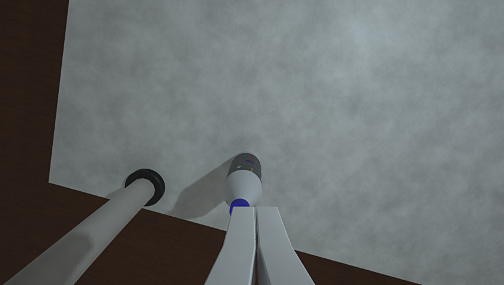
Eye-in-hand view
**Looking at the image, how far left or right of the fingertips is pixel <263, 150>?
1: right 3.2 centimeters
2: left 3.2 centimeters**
1

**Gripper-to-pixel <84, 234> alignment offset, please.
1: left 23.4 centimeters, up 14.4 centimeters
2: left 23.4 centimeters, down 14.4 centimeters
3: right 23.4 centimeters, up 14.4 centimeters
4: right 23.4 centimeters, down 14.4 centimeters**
2

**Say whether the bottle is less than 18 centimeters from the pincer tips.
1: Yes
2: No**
2

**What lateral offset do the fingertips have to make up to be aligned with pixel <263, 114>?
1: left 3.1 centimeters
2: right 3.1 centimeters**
2

